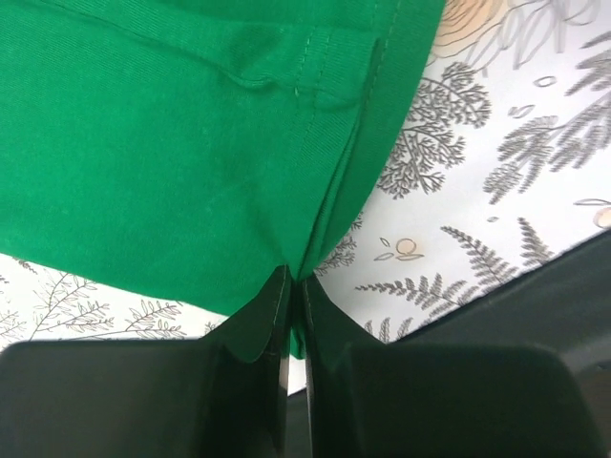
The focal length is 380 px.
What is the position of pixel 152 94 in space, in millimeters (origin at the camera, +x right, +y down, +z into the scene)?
(-50, -47, 128)

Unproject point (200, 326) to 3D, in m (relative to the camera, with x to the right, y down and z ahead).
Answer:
(-0.046, 0.045, 0.178)

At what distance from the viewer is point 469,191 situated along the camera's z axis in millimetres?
137

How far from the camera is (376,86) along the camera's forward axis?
11.9cm

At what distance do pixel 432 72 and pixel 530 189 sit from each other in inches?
2.20

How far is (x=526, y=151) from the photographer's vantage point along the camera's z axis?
0.421ft

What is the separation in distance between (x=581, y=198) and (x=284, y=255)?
0.362 ft

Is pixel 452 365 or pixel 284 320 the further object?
pixel 284 320

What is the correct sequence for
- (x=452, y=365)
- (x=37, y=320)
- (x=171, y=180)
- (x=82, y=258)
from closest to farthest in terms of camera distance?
(x=452, y=365), (x=171, y=180), (x=82, y=258), (x=37, y=320)

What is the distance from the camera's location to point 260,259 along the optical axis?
0.148m

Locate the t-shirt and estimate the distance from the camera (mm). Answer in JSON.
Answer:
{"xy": [192, 143], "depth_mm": 133}

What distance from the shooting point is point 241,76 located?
124 millimetres

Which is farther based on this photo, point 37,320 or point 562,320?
point 37,320

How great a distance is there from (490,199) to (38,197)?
17.7cm

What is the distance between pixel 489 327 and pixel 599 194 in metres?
0.068

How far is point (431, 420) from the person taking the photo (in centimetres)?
2.9

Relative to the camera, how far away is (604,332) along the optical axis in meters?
0.158

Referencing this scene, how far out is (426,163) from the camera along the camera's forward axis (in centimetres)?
13.4
